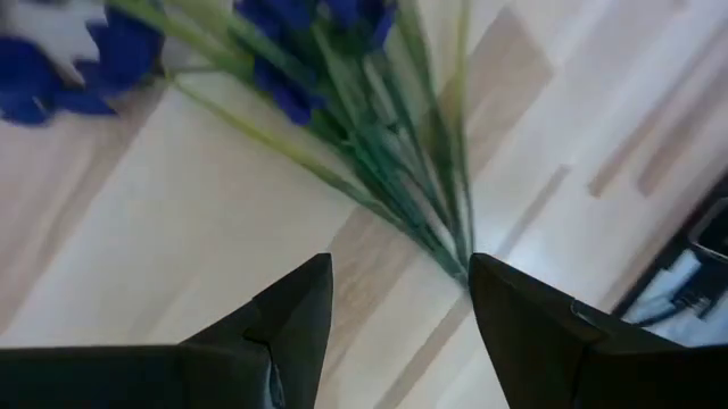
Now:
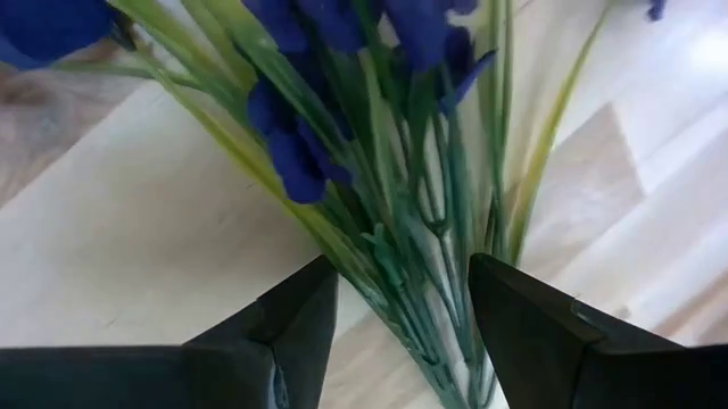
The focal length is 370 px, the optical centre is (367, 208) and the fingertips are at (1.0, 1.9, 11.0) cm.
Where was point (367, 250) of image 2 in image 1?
[348, 152]
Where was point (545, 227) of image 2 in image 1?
[480, 110]
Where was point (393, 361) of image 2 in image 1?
[389, 236]
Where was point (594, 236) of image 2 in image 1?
[520, 112]
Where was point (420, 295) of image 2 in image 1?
[396, 179]
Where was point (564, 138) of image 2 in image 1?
[478, 39]
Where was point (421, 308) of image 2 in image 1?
[399, 187]
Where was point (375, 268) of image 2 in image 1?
[357, 165]
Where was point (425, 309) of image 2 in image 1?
[403, 188]
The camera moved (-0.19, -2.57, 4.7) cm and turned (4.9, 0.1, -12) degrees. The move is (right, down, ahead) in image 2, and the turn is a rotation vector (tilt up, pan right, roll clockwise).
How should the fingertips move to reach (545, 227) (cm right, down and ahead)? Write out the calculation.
In image 1: (480, 110)
Lens distortion: small
Without the rotation = (480, 110) rotated by (-4.9, -0.1, 12) degrees = (492, 168)
Disparity in y = 168 - 227 = -59 px
Pixels from centre = 168 - 208 = -40 px
Depth = (focal length × move down - pixels from centre × move ahead) / disparity = (370 × (-2.57) - (-40) × 4.7) / (-59) = (-950.9 - (-188)) / (-59) = -762.9 / (-59) = 12.9 cm
Right of the camera = (x - centre x) × depth / focal length = (545 - 367) × 12.9 / 370 = 6.2 cm
Down from the camera = (y - centre y) × depth / focal length = (227 - 208) × 12.9 / 370 = 0.7 cm
Offset = (right, down, depth) - fingertips = (6.2, 0.7, 12.9) - (1.0, 1.9, 11.0) = (5.2, -1.2, 1.9) cm
Would closing now pinch that exact spot? no
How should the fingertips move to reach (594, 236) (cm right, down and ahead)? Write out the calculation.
In image 1: (520, 112)
Lens distortion: small
Without the rotation = (520, 112) rotated by (-4.9, -0.1, 12) degrees = (530, 178)
Disparity in x = 530 - 594 = -64 px
Pixels from centre = 530 - 367 = 163 px
Depth = (focal length × move right - pixels from centre × move ahead) / disparity = (370 × (-0.19) - 163 × 4.7) / (-64) = (-70.3 - 766.1) / (-64) = -836.4 / (-64) = 13.1 cm
Right of the camera = (x - centre x) × depth / focal length = (594 - 367) × 13.1 / 370 = 8.0 cm
Down from the camera = (y - centre y) × depth / focal length = (236 - 208) × 13.1 / 370 = 1.0 cm
Offset = (right, down, depth) - fingertips = (8.0, 1.0, 13.1) - (1.0, 1.9, 11.0) = (7.0, -0.9, 2.1) cm
Would closing now pinch that exact spot? no
